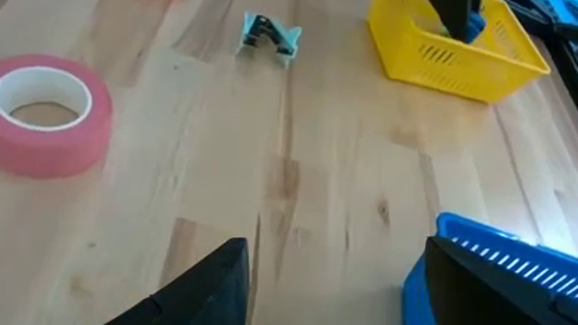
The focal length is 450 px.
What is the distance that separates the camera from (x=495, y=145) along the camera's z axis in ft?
1.299

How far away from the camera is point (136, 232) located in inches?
8.78

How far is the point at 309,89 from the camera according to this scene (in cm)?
34.4

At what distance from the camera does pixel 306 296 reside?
0.235 metres

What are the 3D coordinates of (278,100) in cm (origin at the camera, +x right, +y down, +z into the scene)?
(-0.7, -4.3, 32.3)

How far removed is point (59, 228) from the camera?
0.211m

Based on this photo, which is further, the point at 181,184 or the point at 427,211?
the point at 427,211

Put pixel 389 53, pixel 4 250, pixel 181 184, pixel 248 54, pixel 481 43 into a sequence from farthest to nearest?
1. pixel 481 43
2. pixel 389 53
3. pixel 248 54
4. pixel 181 184
5. pixel 4 250

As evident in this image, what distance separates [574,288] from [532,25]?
433 mm

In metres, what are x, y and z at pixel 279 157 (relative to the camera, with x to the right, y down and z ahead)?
(-0.005, -0.003, 0.290)

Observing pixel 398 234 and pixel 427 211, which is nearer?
pixel 398 234

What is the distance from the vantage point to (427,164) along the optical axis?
0.341 metres

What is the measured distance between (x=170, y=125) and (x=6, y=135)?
87mm

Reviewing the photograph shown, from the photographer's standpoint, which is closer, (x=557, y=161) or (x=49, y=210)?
(x=49, y=210)

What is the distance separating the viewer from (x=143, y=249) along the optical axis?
0.219 metres

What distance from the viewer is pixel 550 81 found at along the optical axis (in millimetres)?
526

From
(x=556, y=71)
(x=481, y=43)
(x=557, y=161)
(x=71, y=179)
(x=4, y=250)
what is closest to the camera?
(x=4, y=250)

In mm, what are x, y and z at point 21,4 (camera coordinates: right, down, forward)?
(-165, -97, 289)

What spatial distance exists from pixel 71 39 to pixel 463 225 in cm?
25.4

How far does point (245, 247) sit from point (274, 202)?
16.2 cm

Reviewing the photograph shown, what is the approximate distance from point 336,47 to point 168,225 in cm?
23.0

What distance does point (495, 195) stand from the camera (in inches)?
13.83
